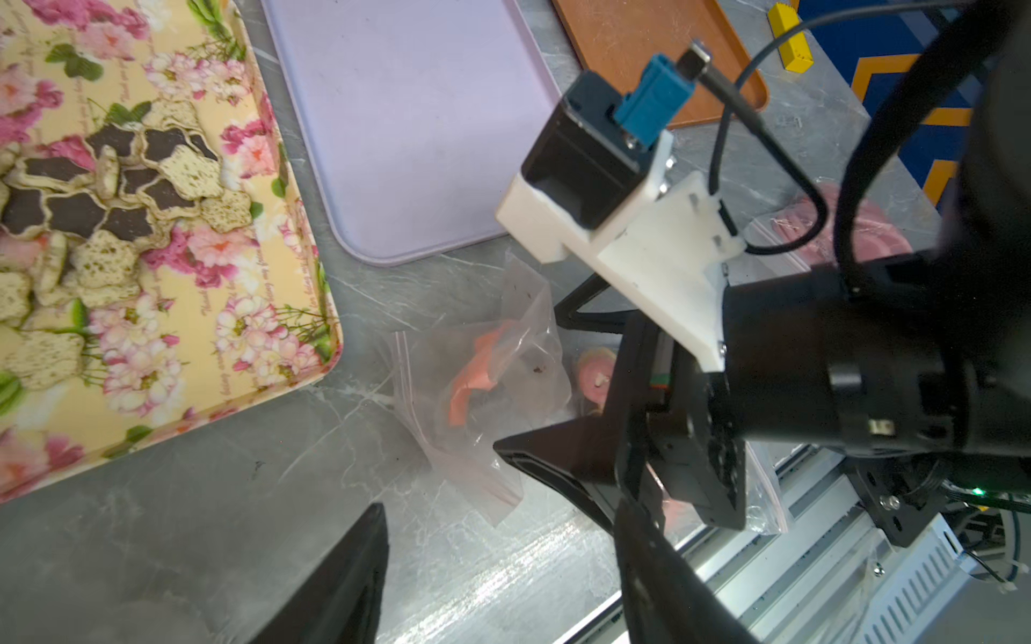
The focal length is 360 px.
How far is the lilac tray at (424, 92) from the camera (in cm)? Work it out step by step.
Actual span ~ 22.5 cm
Edge pixels: (305, 140), (546, 68)
Span in pixels = sqrt((546 - 305)**2 + (140 - 68)**2) = 252 px
Distance = focal length * actual span / span in pixels = 360 * 22.5 / 252 = 32.1 cm
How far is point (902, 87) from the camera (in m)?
0.078
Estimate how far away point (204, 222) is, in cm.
23.5
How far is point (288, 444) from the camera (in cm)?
21.5
